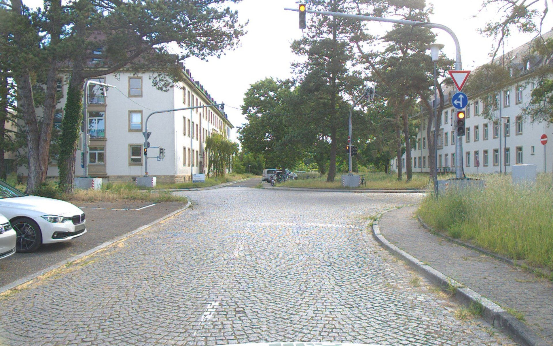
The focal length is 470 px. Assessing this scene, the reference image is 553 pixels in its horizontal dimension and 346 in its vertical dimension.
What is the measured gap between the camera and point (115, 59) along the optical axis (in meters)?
19.6

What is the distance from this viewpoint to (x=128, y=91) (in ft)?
164

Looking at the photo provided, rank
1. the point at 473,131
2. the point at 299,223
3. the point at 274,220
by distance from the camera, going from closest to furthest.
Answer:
1. the point at 299,223
2. the point at 274,220
3. the point at 473,131

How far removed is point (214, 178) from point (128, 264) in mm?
55339

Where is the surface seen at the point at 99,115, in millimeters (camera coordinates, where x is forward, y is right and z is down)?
(53975, -21059, -6094)

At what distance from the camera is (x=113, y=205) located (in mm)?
20119

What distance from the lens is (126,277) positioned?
7.03 metres

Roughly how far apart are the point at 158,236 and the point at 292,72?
36.4 meters

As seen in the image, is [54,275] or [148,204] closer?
[54,275]

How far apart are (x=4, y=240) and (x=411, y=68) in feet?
105

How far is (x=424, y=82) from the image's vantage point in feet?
116

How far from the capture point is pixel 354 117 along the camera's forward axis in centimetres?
4146

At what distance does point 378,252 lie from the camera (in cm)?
926

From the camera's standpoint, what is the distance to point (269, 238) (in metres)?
10.6

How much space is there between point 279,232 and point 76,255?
4.74m

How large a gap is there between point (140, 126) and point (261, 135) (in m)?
14.7

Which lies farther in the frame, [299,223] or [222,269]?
[299,223]

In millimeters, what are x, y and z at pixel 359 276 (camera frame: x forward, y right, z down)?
(6961, 1167, 1509)

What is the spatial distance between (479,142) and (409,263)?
6421 centimetres

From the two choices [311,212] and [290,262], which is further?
[311,212]

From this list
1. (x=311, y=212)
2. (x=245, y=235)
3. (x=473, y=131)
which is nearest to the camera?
(x=245, y=235)

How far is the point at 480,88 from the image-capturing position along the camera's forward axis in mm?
19507

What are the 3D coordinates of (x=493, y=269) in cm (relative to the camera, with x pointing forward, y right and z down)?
(690, 315, 140)
